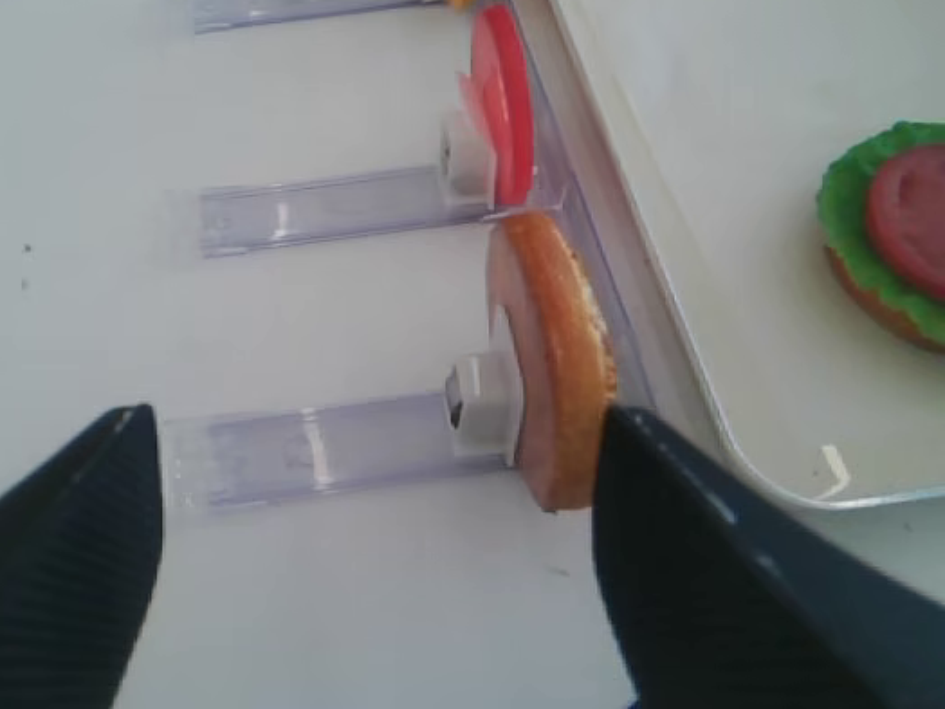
### Tool tip moves 7 inches along its heading. Still short of the tray at (751, 9) afterwards? Return a boolean.
true

### sideways and vertical correction to aim the gripper at the tray at (751, 9), in inches? Roughly is fine. Answer in a sentence.
The gripper is lined up with the tray at (751, 9) once it moves 8 inches right and 0 inches up.

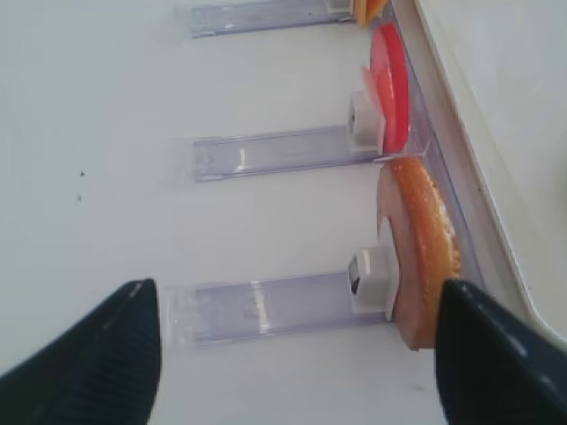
### Tool tip moves 7 inches along its heading. Still short of the tray at (543, 22) afterwards? Return a boolean.
true

### sideways and vertical correction to aim the gripper at the tray at (543, 22), in inches? Roughly is fine. Answer in a sentence.
The gripper is lined up with the tray at (543, 22) once it moves 8 inches right and 1 inch up.

